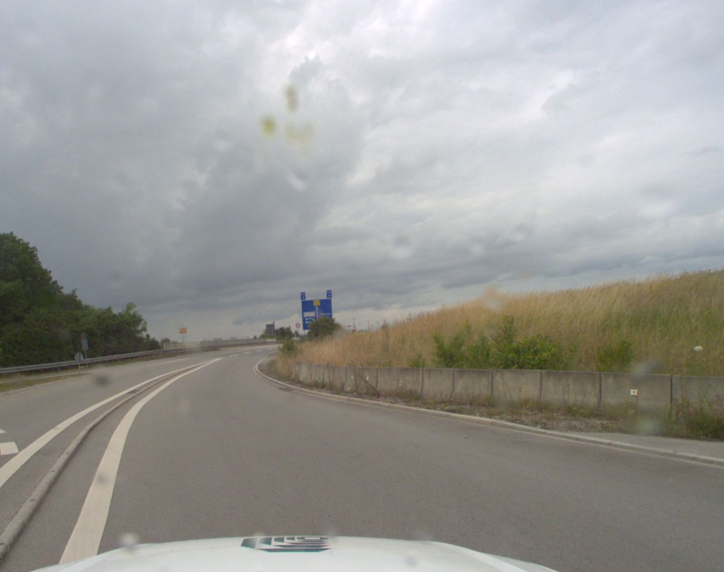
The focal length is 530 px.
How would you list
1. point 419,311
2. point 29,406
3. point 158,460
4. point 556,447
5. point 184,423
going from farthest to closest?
point 419,311, point 29,406, point 184,423, point 556,447, point 158,460

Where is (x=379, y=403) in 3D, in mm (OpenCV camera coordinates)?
(315, 2741, 12493)

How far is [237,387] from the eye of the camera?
64.9 ft

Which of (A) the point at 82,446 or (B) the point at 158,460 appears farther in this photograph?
(A) the point at 82,446

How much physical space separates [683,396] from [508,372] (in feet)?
11.3

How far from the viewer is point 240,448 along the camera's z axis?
24.3 feet

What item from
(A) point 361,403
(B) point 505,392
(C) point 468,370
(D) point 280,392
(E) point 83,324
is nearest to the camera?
(B) point 505,392

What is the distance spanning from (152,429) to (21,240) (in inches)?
1981

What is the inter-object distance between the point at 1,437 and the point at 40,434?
0.68 m

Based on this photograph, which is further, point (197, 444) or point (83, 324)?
point (83, 324)

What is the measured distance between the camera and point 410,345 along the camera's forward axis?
18450 mm

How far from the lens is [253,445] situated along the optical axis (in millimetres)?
7431

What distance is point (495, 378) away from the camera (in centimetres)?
1132

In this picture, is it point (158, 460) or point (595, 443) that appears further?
point (595, 443)

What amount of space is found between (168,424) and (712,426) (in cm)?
867

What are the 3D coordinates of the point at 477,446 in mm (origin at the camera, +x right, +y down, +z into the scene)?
(1464, 2143, 7310)

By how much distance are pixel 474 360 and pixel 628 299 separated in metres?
5.90

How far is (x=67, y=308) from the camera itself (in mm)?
50436

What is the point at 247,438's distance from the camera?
8.14 metres

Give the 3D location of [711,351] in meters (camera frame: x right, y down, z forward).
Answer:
(6.88, 1.38, 11.98)

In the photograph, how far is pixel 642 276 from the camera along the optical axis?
1831cm

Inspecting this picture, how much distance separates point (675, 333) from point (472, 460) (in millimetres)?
9538

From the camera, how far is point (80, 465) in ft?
20.5
